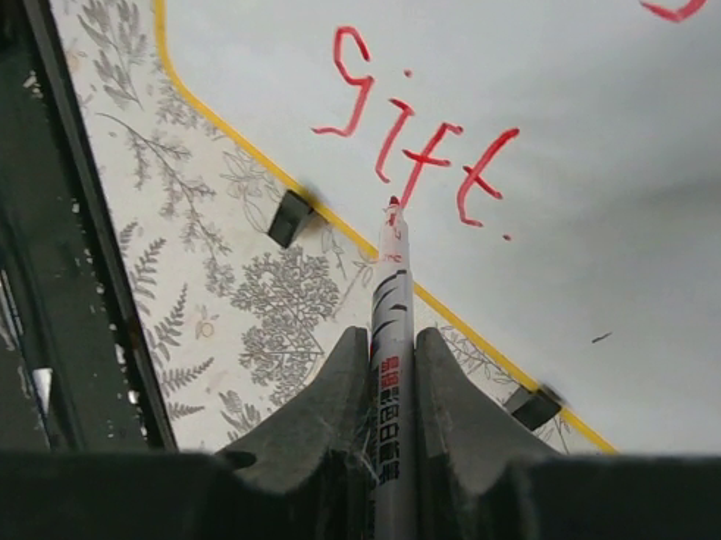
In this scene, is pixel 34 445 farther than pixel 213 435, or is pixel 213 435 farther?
pixel 34 445

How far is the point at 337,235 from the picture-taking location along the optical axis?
1.096ft

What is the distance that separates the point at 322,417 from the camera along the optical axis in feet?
0.296

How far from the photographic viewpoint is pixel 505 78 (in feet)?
0.650

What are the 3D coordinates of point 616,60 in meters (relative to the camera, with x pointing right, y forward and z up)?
(0.071, 0.171, 0.058)

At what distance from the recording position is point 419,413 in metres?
0.091

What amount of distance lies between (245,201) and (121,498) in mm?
323

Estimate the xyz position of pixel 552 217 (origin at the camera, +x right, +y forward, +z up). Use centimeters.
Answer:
(6.8, 21.9, 1.8)

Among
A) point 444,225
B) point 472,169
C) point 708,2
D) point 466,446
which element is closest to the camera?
point 466,446

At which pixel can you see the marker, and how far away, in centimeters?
[392,285], 15.4 centimeters

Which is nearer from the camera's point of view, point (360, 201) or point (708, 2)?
point (708, 2)

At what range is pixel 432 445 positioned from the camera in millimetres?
82

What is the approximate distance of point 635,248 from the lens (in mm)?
203

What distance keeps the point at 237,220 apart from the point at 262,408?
0.103 metres

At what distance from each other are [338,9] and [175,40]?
0.107 metres

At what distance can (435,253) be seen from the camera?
273 mm

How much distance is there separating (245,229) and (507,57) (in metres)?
0.193

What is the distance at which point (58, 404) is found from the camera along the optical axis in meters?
0.380
